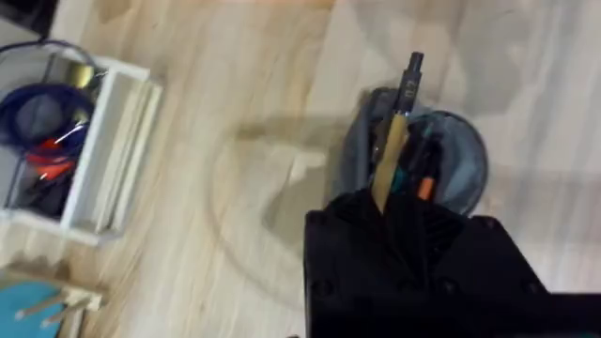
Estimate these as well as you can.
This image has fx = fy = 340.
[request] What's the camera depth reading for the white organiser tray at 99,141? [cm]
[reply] about 35.4 cm
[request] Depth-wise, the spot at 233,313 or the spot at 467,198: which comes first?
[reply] the spot at 467,198
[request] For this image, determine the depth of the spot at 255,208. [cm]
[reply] about 37.6 cm
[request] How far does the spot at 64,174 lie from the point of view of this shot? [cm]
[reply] about 35.6 cm
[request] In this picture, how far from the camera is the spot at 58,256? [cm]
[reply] about 39.2 cm
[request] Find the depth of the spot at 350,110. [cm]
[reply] about 37.1 cm
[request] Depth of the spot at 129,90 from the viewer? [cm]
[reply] about 36.8 cm
